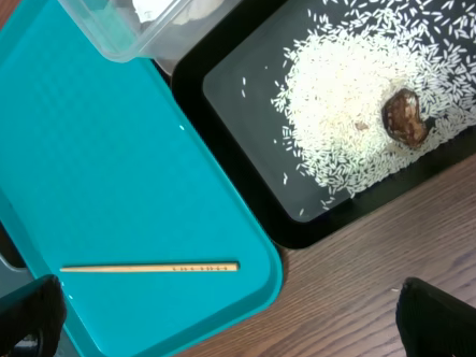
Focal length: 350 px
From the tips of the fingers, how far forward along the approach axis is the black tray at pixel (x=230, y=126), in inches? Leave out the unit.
9.5
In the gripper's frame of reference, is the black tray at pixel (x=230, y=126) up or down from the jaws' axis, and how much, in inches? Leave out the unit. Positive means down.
1.2
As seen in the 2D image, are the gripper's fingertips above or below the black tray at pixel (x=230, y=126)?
below
